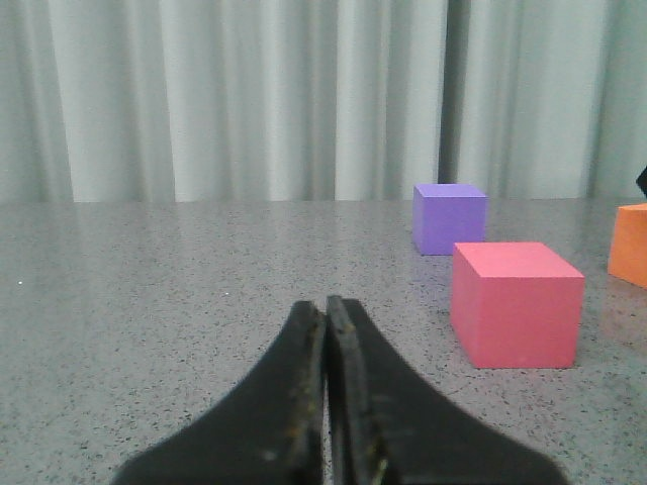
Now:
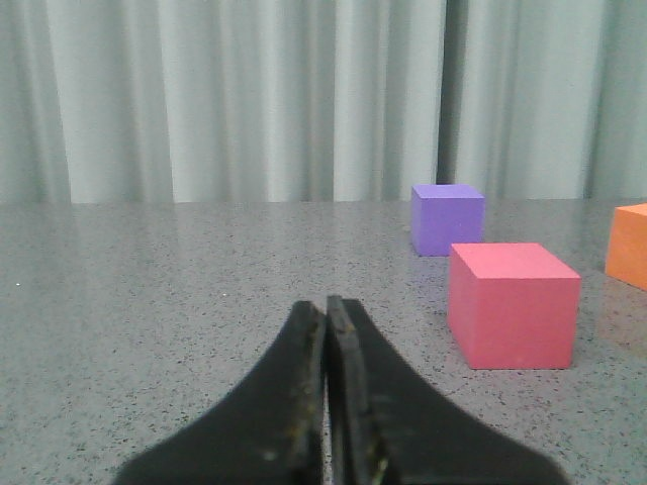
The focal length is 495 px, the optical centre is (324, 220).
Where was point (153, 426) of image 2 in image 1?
[156, 425]
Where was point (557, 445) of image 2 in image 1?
[561, 444]
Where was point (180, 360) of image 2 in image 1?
[183, 358]
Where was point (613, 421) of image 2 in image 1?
[616, 421]
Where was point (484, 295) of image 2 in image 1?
[488, 294]
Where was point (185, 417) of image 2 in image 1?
[188, 416]
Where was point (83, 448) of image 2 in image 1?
[86, 446]
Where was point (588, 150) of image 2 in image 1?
[591, 149]
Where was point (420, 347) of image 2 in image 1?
[422, 346]
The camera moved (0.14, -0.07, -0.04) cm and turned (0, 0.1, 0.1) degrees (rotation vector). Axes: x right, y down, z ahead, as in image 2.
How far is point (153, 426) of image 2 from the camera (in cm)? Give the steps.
Match in image 1: (156, 425)
Lens distortion: small
Without the rotation = (156, 425) rotated by (0, -0.1, -0.1) degrees = (155, 425)
Shift in x = 155 - 153 = 2 px, too small to triangulate
Depth ≈ 26.0 cm
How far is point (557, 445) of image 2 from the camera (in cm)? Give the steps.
Match in image 1: (561, 444)
Lens distortion: small
Without the rotation = (561, 444) rotated by (0, -0.1, -0.1) degrees = (560, 443)
Shift in x = 560 - 557 = 3 px, too small to triangulate
Depth ≈ 24.4 cm
